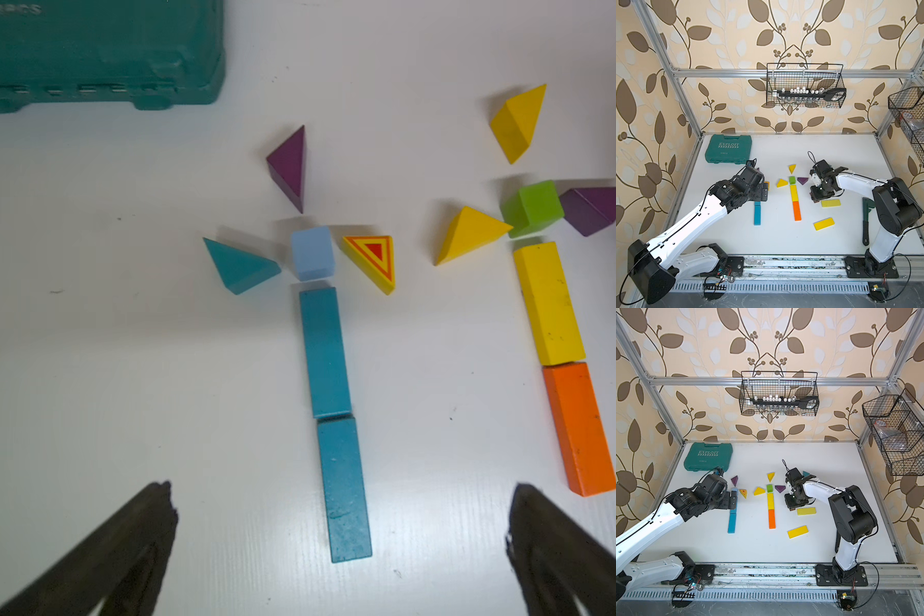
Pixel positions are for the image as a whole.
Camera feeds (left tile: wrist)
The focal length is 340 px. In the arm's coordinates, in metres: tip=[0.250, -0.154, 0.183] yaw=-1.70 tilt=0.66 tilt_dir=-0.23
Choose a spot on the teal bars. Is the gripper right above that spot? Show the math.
Teal bars: at (323, 351)
Where the gripper would land: (324, 424)
Gap right in the image ≈ -0.002 m
Gap up in the image ≈ 0.050 m
Image right, in the arm's axes = (cos(yaw), sin(yaw)) = (cos(-1.70), sin(-1.70)) = (-0.129, -0.992)
Image up, in the arm's axes = (-sin(yaw), cos(yaw)) = (0.992, -0.129)
Move = gap right * image right + gap up * image up = -0.002 * (-0.129, -0.992) + 0.050 * (0.992, -0.129) = (0.050, -0.004) m
Target = tip + move = (0.250, -0.154) + (0.050, -0.004) = (0.300, -0.158) m
Distance to move = sqrt(0.050^2 + (-0.004)^2) = 0.050 m
Lined up (within 0.02 m)? 0.050 >= 0.02, so no
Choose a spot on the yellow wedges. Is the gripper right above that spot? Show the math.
Yellow wedges: at (468, 235)
Where the gripper would land: (324, 424)
Gap right in the image ≈ 0.109 m
Gap up in the image ≈ 0.132 m
Image right, in the arm's axes = (cos(yaw), sin(yaw)) = (cos(-1.70), sin(-1.70)) = (-0.129, -0.992)
Image up, in the arm's axes = (-sin(yaw), cos(yaw)) = (0.992, -0.129)
Move = gap right * image right + gap up * image up = 0.109 * (-0.129, -0.992) + 0.132 * (0.992, -0.129) = (0.117, -0.125) m
Target = tip + move = (0.250, -0.154) + (0.117, -0.125) = (0.367, -0.279) m
Distance to move = sqrt(0.117^2 + (-0.125)^2) = 0.171 m
Lined up (within 0.02 m)? 0.171 >= 0.02, so no
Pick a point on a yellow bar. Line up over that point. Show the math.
Yellow bar: at (549, 301)
Where the gripper would land: (324, 424)
Gap right in the image ≈ 0.176 m
Gap up in the image ≈ 0.086 m
Image right, in the arm's axes = (cos(yaw), sin(yaw)) = (cos(-1.70), sin(-1.70)) = (-0.129, -0.992)
Image up, in the arm's axes = (-sin(yaw), cos(yaw)) = (0.992, -0.129)
Move = gap right * image right + gap up * image up = 0.176 * (-0.129, -0.992) + 0.086 * (0.992, -0.129) = (0.063, -0.186) m
Target = tip + move = (0.250, -0.154) + (0.063, -0.186) = (0.313, -0.340) m
Distance to move = sqrt(0.063^2 + (-0.186)^2) = 0.196 m
Lined up before the move (within 0.02 m)? 0.196 >= 0.02, so no
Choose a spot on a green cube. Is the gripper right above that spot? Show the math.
Green cube: at (534, 204)
Where the gripper would land: (324, 424)
Gap right in the image ≈ 0.161 m
Gap up in the image ≈ 0.154 m
Image right, in the arm's axes = (cos(yaw), sin(yaw)) = (cos(-1.70), sin(-1.70)) = (-0.129, -0.992)
Image up, in the arm's axes = (-sin(yaw), cos(yaw)) = (0.992, -0.129)
Move = gap right * image right + gap up * image up = 0.161 * (-0.129, -0.992) + 0.154 * (0.992, -0.129) = (0.132, -0.180) m
Target = tip + move = (0.250, -0.154) + (0.132, -0.180) = (0.382, -0.334) m
Distance to move = sqrt(0.132^2 + (-0.180)^2) = 0.223 m
Lined up (within 0.02 m)? 0.223 >= 0.02, so no
